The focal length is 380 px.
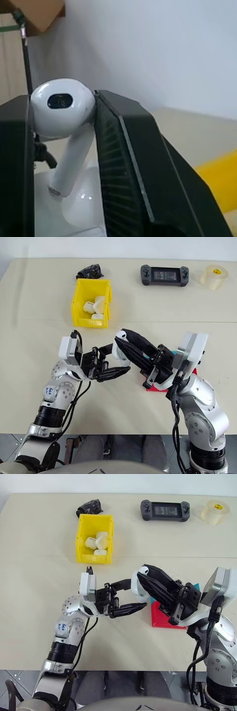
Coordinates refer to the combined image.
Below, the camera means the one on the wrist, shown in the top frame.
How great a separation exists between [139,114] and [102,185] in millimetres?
17

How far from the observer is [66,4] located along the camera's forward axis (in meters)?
1.163

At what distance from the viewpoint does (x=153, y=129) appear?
7.8 centimetres

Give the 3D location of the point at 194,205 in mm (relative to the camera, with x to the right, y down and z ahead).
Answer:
(12, 14, 68)

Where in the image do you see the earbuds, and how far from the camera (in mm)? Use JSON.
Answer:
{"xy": [58, 105], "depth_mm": 100}

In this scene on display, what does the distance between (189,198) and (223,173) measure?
0.418 m

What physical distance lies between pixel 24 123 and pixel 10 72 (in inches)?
41.39

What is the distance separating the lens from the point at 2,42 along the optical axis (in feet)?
3.420

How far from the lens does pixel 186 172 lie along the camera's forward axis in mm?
72

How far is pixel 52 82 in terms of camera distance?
10.0 cm

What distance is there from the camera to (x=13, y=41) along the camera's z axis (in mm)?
1061

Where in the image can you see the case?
(75, 209)

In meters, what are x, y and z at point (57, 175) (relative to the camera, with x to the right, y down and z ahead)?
(-0.019, 0.017, 0.118)

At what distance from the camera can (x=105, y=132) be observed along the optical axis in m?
0.087

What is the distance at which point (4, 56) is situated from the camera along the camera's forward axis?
3.460ft
